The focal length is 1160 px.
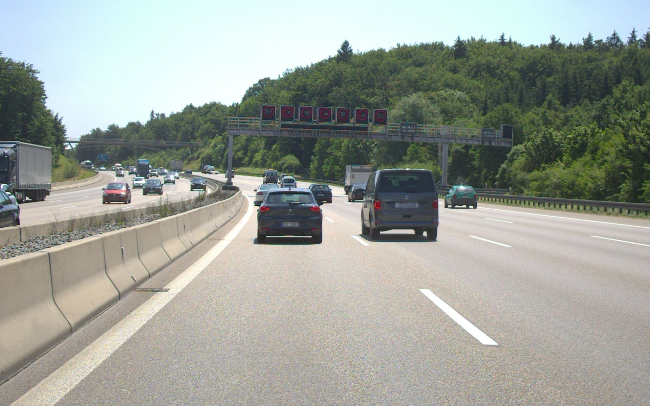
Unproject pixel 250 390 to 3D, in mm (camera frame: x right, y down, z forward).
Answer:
(-536, 1409, 8590)

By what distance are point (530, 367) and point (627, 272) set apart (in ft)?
35.9

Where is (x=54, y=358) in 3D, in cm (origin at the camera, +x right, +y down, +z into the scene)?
(-230, 136, 995)

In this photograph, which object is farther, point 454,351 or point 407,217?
point 407,217

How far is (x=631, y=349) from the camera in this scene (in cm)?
1080

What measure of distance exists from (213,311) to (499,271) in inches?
307

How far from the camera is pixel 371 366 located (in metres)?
9.61

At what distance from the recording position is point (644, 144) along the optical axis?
71528 mm

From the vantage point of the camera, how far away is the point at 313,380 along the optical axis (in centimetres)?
906

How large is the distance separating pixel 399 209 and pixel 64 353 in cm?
2054

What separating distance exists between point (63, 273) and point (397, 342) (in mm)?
3437

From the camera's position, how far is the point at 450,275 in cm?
1934

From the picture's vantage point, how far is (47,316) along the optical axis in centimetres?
1065

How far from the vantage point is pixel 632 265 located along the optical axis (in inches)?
866

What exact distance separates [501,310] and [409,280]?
4.33 m

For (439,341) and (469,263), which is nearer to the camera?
(439,341)

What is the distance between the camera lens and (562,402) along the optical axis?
8226 mm

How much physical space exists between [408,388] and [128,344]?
10.8 ft

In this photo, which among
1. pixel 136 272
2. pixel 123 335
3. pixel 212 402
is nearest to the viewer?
pixel 212 402

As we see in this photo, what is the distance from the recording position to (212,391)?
27.9 feet

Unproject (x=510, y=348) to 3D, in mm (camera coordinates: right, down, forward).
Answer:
(1740, 1378, 10751)

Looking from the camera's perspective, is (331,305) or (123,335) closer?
(123,335)

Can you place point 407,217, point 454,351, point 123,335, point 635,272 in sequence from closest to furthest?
point 454,351 → point 123,335 → point 635,272 → point 407,217
